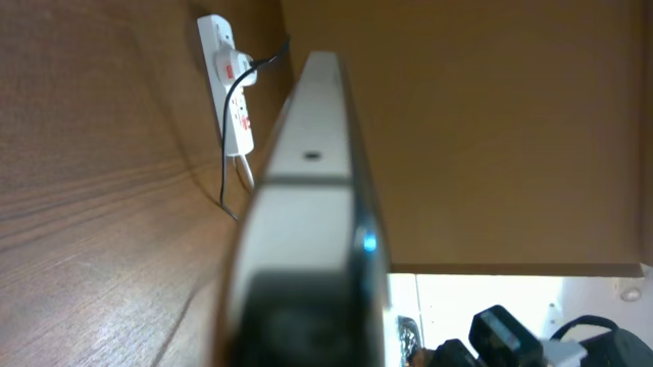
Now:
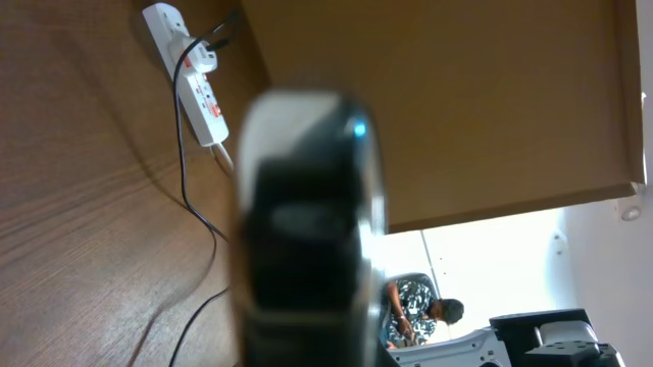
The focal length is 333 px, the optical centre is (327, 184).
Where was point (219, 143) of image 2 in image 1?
[243, 155]
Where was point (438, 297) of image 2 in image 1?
[422, 345]
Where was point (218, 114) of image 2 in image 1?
[247, 127]
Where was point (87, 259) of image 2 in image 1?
[102, 248]
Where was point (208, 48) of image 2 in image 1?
[251, 63]
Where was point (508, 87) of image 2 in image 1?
[529, 149]
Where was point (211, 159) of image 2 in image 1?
[232, 169]
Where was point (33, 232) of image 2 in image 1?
[59, 213]
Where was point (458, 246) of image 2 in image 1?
[451, 296]
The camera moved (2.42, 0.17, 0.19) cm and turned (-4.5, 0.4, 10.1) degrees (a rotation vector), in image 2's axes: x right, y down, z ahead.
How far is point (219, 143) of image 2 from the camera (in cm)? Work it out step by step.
Same point in image 1: (243, 155)
Lens distortion: small
Without the rotation = (243, 155) rotated by (4.5, -0.4, -10.1) degrees = (234, 144)
Parallax in x = 234 - 219 = 15 px
Pixels from centre = 234 - 327 = -93 px
Depth = (focal length * move right - pixels from centre * move ahead) / parallax = (333 * 2.42 - (-93) * 0.19) / 15 = (805.86 - (-17.67)) / 15 = 823.53 / 15 = 54.9 cm
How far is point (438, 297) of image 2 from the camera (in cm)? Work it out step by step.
Same point in image 1: (422, 345)
Lens distortion: small
Without the rotation = (422, 345) rotated by (4.5, -0.4, -10.1) degrees = (440, 296)
Parallax in x = 440 - 438 = 2 px, too small to triangulate
Depth ≈ 282.0 cm
